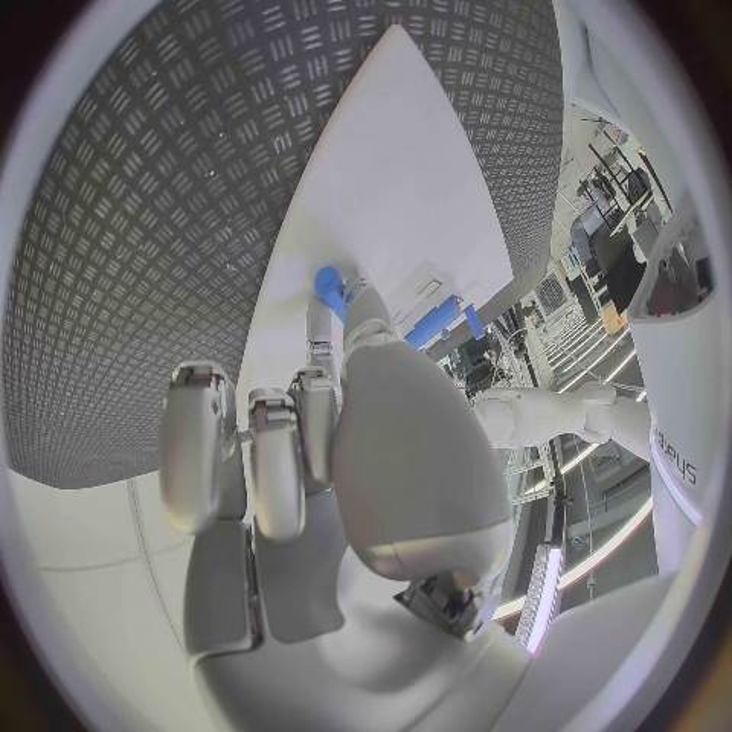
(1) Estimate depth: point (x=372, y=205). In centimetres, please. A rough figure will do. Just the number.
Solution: 9
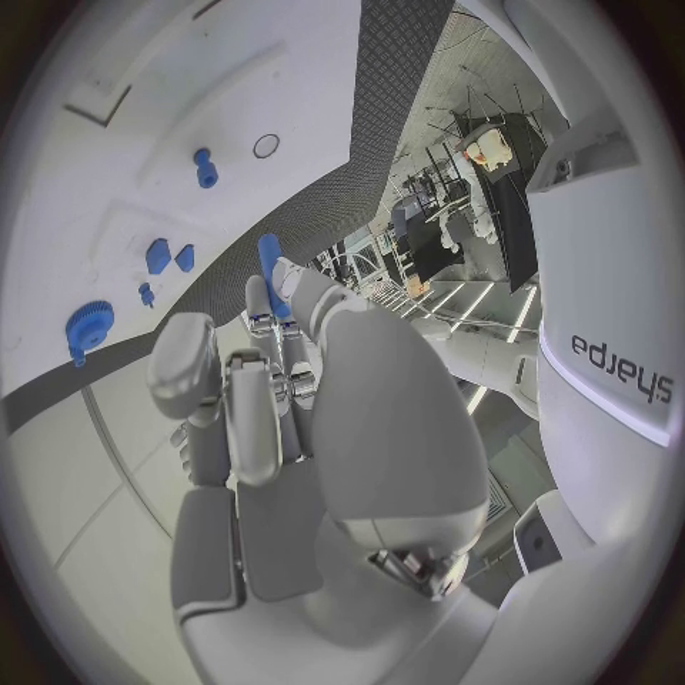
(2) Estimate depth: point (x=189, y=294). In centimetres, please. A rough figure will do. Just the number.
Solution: 25
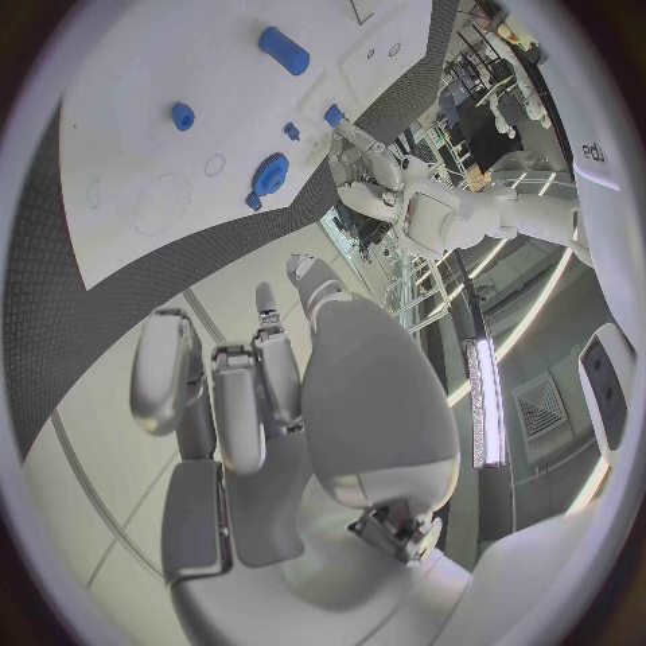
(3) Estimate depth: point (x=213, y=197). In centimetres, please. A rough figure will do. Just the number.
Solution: 18
